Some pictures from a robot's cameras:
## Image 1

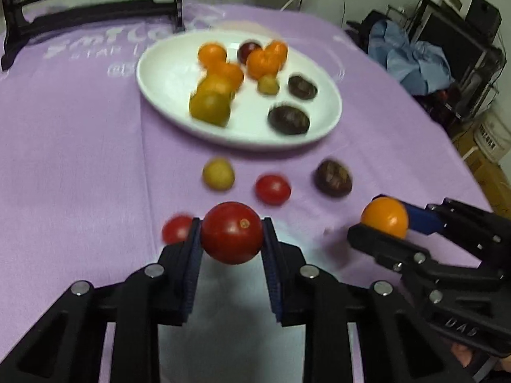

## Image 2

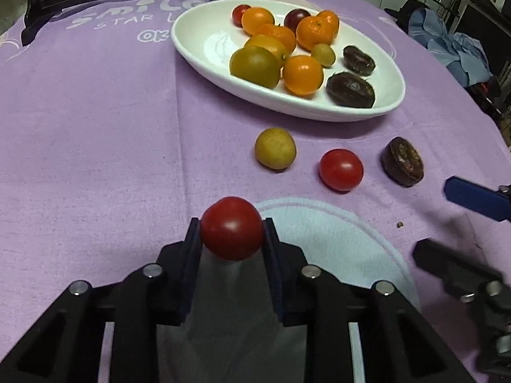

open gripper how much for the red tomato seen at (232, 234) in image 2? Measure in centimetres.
2.8cm

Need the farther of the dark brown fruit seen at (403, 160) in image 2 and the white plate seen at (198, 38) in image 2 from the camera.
The white plate

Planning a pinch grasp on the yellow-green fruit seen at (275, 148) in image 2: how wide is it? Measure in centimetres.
2.7cm

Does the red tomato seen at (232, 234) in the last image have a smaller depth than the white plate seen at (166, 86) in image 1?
Yes

